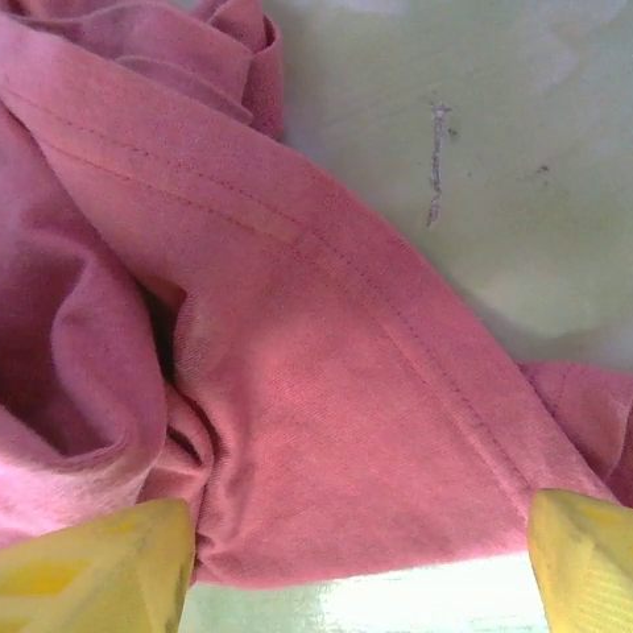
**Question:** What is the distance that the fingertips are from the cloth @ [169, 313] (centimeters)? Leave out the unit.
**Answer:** 6.8

